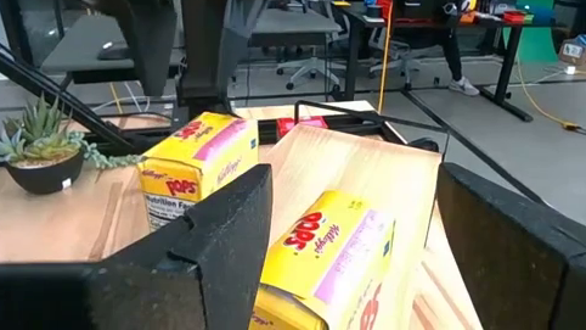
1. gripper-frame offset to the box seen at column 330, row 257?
0.3 inches left / 1.9 inches down / 1.0 inches forward
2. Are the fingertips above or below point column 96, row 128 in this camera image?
below
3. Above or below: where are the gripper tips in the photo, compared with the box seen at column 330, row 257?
above
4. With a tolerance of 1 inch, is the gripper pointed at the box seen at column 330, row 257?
no
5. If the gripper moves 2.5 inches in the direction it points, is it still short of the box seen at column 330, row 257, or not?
no
